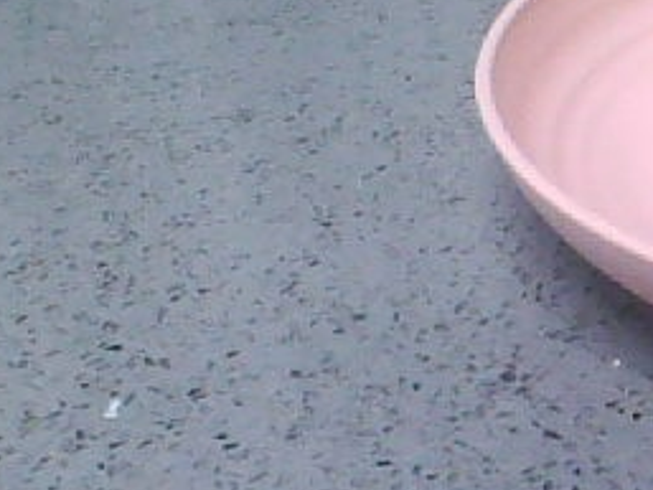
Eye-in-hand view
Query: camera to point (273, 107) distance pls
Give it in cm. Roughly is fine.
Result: roughly 32 centimeters
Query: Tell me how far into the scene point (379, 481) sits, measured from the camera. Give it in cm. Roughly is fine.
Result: roughly 20 centimeters
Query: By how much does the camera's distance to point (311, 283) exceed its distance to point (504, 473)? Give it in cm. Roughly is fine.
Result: roughly 5 centimeters
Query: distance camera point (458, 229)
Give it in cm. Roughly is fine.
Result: roughly 26 centimeters
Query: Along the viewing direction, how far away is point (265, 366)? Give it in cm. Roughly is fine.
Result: roughly 23 centimeters
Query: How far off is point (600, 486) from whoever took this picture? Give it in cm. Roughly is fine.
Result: roughly 19 centimeters
